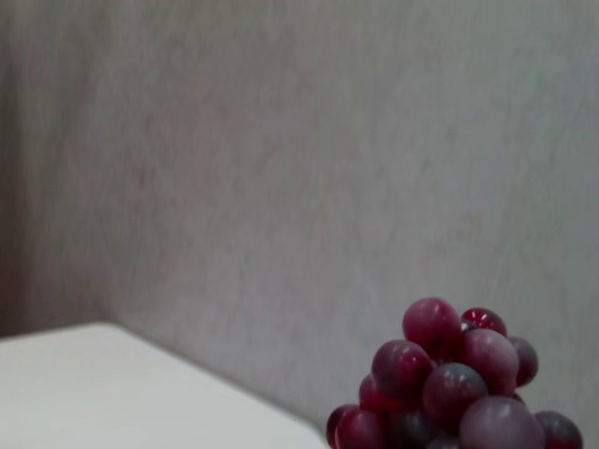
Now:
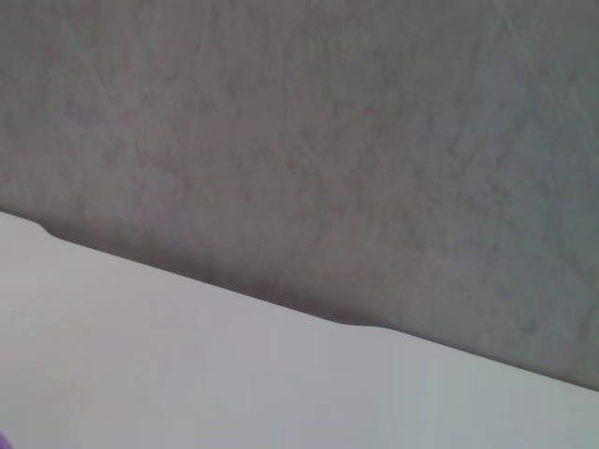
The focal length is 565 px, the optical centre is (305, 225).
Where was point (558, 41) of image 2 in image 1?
out of view
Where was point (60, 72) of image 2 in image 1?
[349, 290]
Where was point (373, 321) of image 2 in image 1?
out of view
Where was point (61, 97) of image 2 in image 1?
[346, 311]
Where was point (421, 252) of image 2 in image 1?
out of view
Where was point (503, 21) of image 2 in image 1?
out of view
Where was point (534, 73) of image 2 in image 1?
out of view
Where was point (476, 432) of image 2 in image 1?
out of view
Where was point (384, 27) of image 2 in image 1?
out of view
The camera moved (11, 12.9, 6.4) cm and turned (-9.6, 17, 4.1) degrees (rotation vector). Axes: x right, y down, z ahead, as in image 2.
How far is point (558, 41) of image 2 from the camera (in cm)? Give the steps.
Match in image 1: out of view, so can't triangulate
Estimated depth: about 44.1 cm
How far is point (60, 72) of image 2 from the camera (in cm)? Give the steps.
Match in image 1: (349, 290)
Lens distortion: small
Corrected for the turn = (349, 290) rotated by (9.6, -17, -4.1) degrees = (180, 198)
Disparity in y = 198 - 72 = 126 px
Pixels from centre = 198 - 225 = -27 px
Depth = (focal length * move down - pixels from centre * move ahead) / disparity = (565 * 12.9 - (-27) * 6.4) / 126 = (7288.5 - (-172.8)) / 126 = 7461.3 / 126 = 59.2 cm
